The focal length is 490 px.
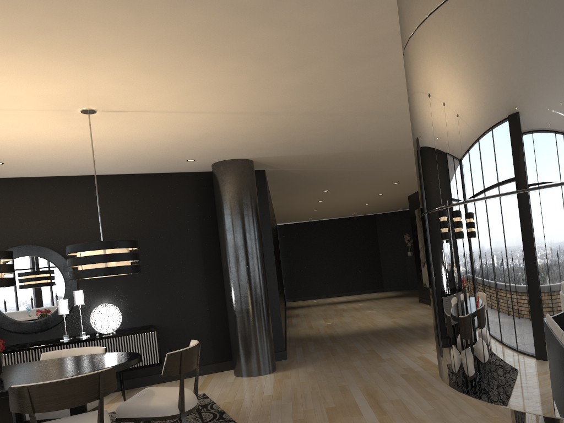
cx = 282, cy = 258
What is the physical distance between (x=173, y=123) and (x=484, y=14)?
11.5 feet

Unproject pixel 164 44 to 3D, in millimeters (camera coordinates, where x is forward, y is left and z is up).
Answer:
(2894, 697, 1269)

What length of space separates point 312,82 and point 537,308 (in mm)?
2946

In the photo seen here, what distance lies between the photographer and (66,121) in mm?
4039

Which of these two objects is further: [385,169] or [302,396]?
[385,169]

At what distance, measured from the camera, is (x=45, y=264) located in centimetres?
585

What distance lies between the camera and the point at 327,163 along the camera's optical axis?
23.1 ft

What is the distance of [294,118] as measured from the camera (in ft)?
15.3

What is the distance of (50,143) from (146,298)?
2.36 m

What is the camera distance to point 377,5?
270cm

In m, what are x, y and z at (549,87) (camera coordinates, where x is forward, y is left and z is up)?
(1.21, -0.66, 0.42)

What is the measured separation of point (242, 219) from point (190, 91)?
2547 millimetres

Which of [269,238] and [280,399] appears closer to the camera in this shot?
[280,399]

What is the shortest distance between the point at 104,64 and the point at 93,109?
846 millimetres

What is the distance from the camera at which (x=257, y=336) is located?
6.08 meters

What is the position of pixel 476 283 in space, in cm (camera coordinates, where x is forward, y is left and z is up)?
(142, -57, -8)

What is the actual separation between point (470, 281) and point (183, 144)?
4242mm

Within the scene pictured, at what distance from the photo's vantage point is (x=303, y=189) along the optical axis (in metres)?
9.36

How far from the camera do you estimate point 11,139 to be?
4.34m

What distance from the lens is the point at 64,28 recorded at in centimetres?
259

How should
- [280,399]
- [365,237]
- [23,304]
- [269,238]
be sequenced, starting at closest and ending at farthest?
[280,399], [23,304], [269,238], [365,237]

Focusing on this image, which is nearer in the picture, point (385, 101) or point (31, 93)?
point (31, 93)

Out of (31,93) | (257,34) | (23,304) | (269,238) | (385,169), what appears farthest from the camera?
(385,169)
